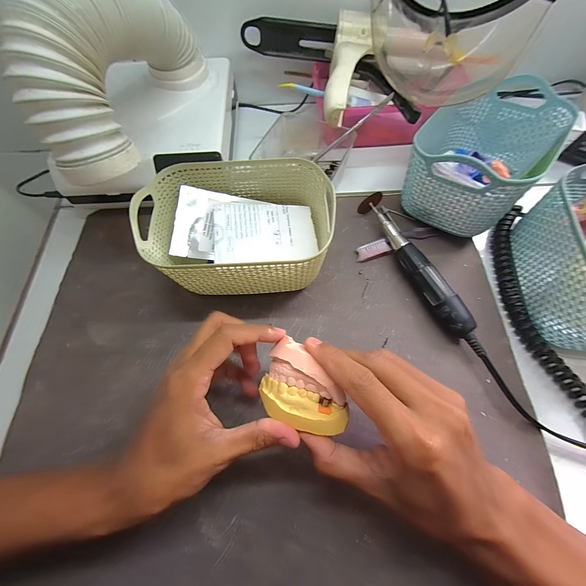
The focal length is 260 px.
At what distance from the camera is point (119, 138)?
21.2 centimetres

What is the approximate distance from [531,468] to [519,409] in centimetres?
4.6

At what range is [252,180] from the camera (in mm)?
271

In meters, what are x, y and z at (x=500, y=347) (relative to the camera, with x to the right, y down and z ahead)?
(0.213, 0.056, 0.263)

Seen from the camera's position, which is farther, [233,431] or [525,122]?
[525,122]

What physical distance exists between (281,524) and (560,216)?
364mm

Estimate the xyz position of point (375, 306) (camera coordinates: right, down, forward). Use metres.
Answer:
(0.090, 0.015, 0.277)

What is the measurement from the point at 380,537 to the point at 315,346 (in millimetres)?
171

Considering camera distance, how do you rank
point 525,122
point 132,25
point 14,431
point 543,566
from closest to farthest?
point 543,566, point 132,25, point 14,431, point 525,122

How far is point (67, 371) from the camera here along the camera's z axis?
255 millimetres

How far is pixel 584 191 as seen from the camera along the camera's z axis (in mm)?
259

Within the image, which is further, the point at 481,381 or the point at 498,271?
the point at 498,271

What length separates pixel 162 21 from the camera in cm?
24.6

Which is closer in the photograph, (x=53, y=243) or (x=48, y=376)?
(x=48, y=376)

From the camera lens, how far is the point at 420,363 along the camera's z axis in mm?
256

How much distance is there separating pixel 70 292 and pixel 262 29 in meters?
0.39

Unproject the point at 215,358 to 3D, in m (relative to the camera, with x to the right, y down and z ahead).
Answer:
(-0.052, 0.044, 0.170)

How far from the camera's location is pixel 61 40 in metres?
0.17

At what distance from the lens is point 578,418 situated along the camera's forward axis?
0.24m

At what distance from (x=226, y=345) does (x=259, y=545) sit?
0.17 m

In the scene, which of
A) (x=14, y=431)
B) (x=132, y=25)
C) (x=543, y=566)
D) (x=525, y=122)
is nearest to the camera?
(x=543, y=566)

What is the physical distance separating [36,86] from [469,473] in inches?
14.00

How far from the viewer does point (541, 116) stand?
0.949 feet
